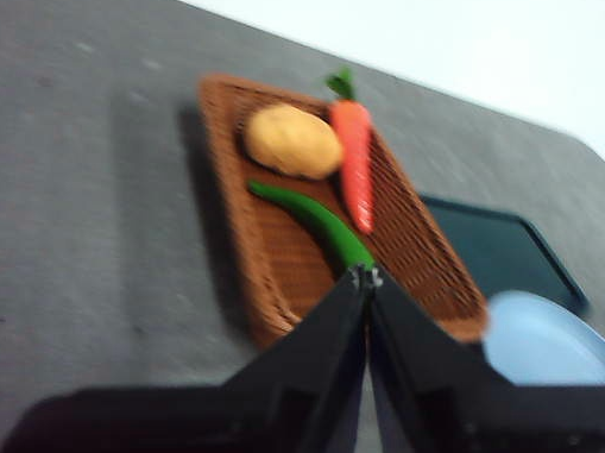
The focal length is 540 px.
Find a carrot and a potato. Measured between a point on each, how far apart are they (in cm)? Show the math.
Carrot: pixel (354, 159), depth ≈ 51.5 cm
Potato: pixel (294, 140), depth ≈ 47.7 cm
Offset in the image plane ≈ 5.5 cm
Depth offset = 51.5 − 47.7 = 3.8 cm
Straight-line distance = √(offset in the image plane² + depth offset²) = √(5.5² + 3.8²) = 6.7 cm
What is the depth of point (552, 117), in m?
1.170
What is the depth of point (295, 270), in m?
0.419
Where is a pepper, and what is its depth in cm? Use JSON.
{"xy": [316, 224], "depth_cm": 44.8}
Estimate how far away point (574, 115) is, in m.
1.192
